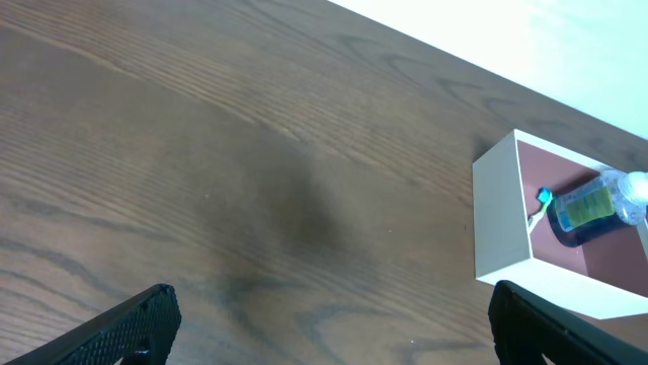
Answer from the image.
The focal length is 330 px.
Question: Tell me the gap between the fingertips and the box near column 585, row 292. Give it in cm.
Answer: About 43.1 centimetres from the box near column 585, row 292.

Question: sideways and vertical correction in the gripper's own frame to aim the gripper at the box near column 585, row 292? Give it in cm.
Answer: Shift 30.5 centimetres right and 21.3 centimetres down.

